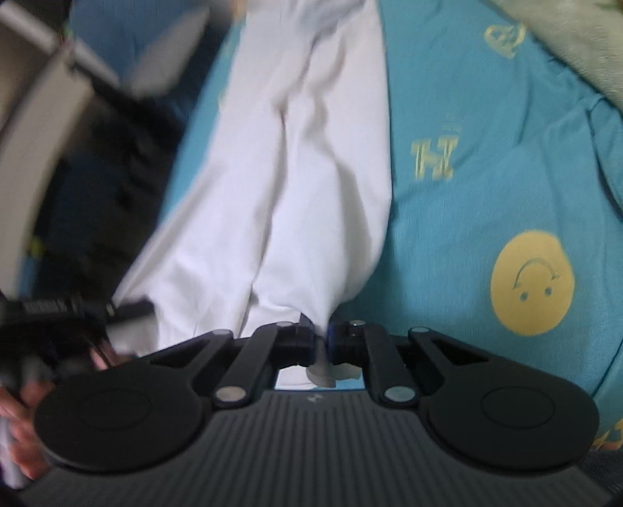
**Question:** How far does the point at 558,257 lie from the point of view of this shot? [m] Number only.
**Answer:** 0.153

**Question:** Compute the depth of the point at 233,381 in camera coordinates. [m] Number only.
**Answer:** 0.062

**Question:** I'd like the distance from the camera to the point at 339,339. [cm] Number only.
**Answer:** 9.4

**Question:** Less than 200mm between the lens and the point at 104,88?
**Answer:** No

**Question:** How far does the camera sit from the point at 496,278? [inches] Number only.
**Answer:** 6.7

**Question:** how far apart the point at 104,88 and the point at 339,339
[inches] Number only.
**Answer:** 34.9

